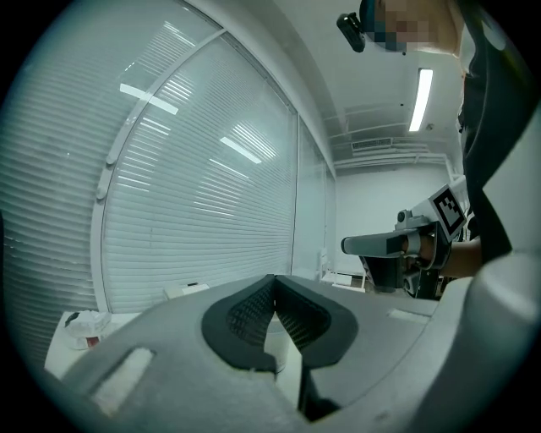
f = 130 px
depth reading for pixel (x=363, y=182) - 8.6 feet
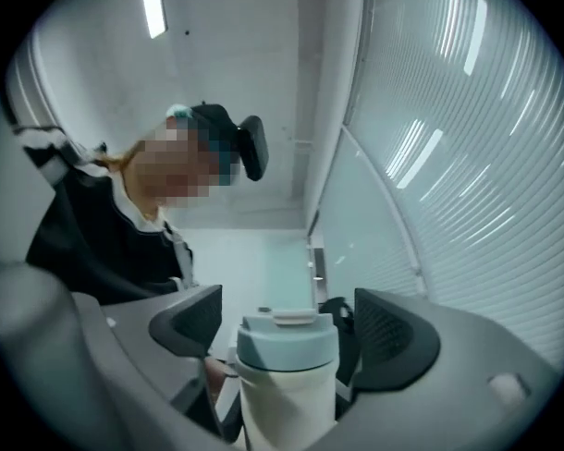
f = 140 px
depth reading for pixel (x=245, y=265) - 7.8 feet
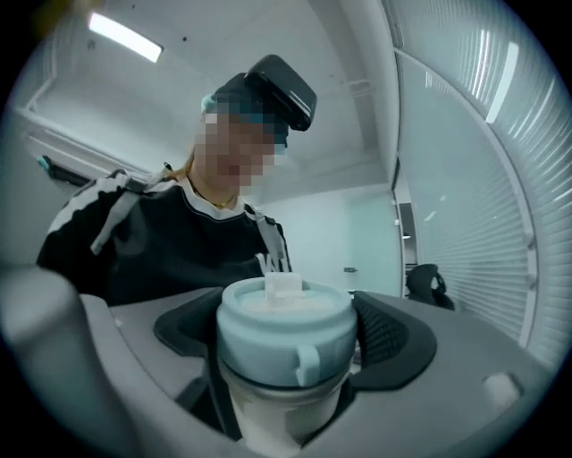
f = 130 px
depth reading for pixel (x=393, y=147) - 4.1 feet
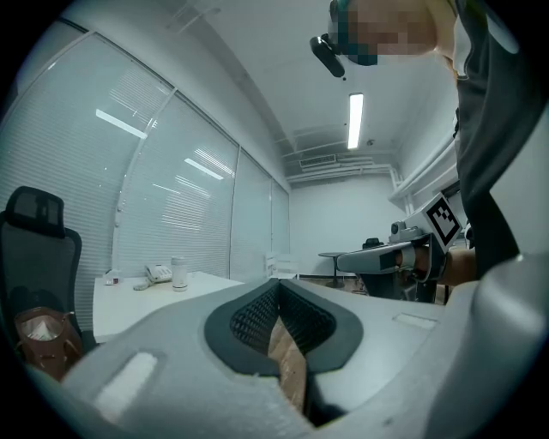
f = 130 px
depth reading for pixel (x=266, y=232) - 7.4 feet
